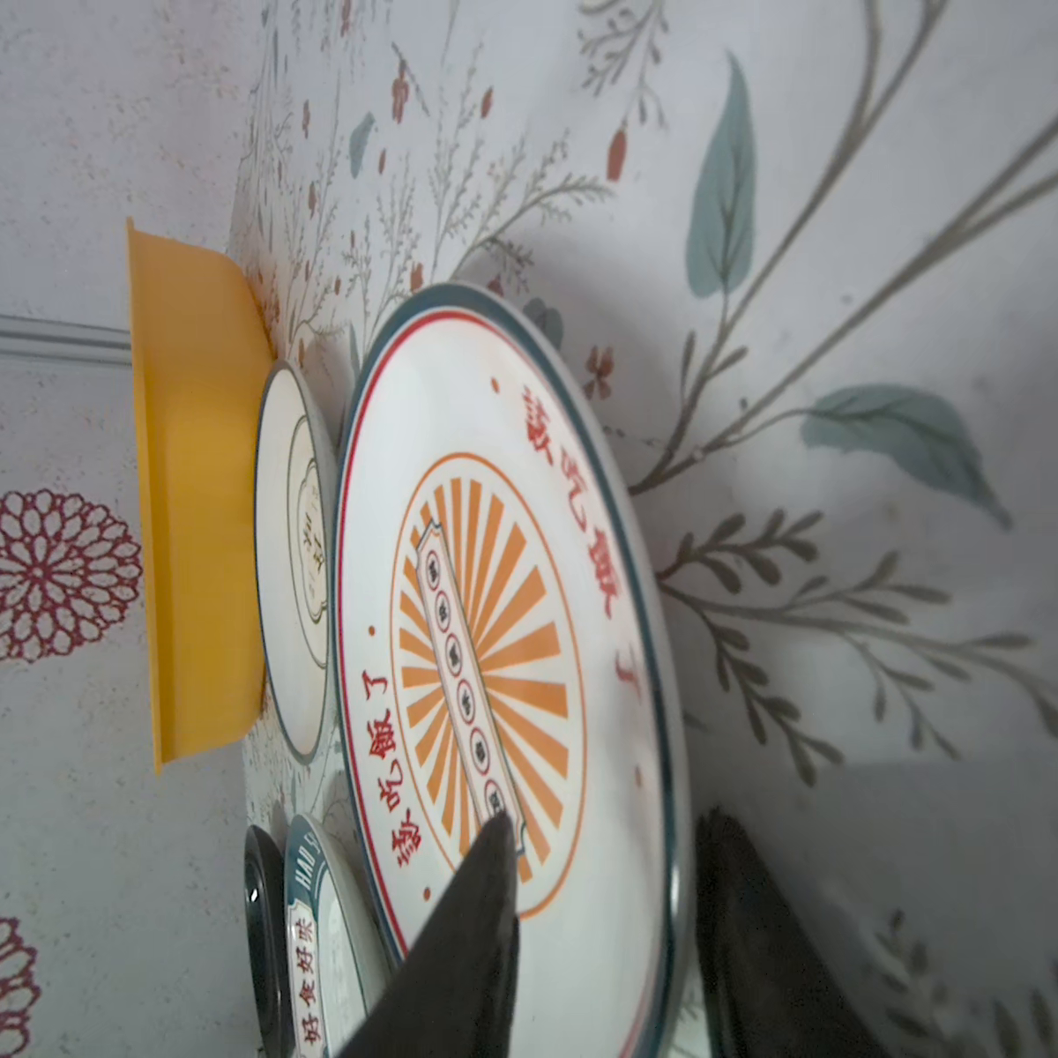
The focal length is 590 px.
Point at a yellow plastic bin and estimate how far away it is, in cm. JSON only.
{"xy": [198, 336], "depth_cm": 33.8}
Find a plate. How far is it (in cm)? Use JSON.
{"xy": [504, 666], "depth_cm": 14.3}
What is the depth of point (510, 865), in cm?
8.8
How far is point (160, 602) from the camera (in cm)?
36.0
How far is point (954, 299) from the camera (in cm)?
6.7
